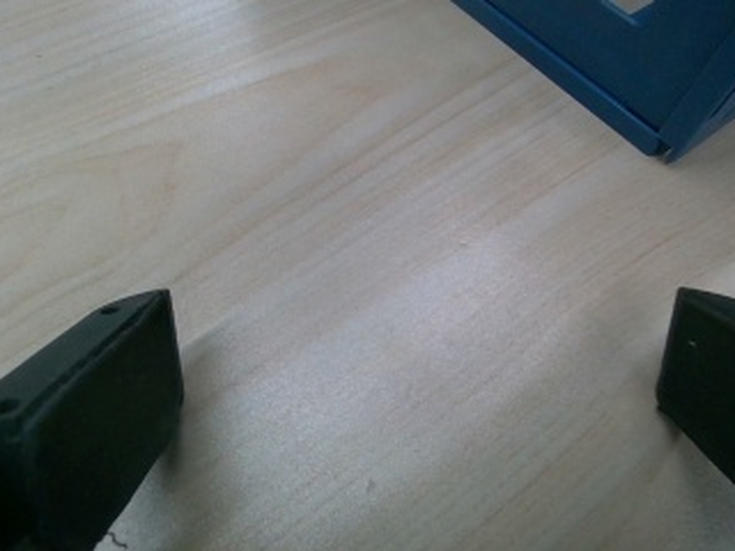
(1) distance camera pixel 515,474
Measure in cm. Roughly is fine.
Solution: The depth is 9 centimeters.
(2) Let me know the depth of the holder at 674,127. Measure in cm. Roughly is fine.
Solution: Roughly 12 centimeters.
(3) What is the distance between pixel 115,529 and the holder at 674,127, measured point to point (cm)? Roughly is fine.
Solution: ~14 centimeters
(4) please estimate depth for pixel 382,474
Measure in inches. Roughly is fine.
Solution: I'd estimate 4 inches.
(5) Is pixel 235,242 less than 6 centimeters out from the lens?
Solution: no
